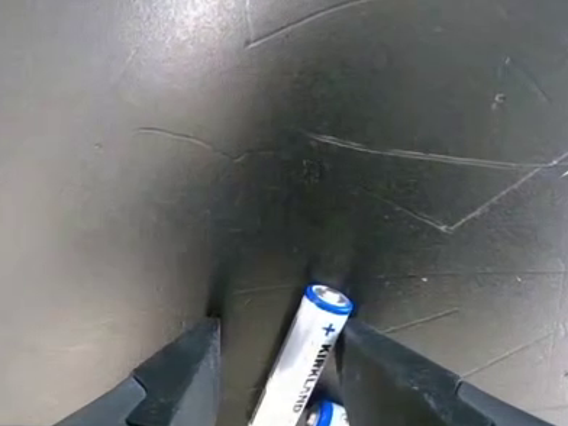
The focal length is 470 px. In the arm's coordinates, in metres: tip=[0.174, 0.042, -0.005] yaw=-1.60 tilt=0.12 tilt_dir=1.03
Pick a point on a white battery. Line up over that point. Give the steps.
White battery: pixel (297, 370)
Going straight down, the gripper lands at: (279, 344)
Gap right in the picture ≈ 0.004 m
Gap up in the picture ≈ -0.004 m
Picture right, in the arm's axes = (cos(yaw), sin(yaw)) = (cos(-1.60), sin(-1.60)) = (-0.029, -1.000)
Picture up, in the arm's axes = (-sin(yaw), cos(yaw)) = (1.000, -0.029)
Move = gap right * picture right + gap up * picture up = 0.004 * (-0.029, -1.000) + (-0.004) * (1.000, -0.029) = (-0.004, -0.004) m
Target = tip + move = (0.174, 0.042) + (-0.004, -0.004) = (0.170, 0.038) m
Distance to move = sqrt((-0.004)^2 + (-0.004)^2) = 0.006 m
Lined up to begin with (within 0.02 m)? 0.006 < 0.02, so yes
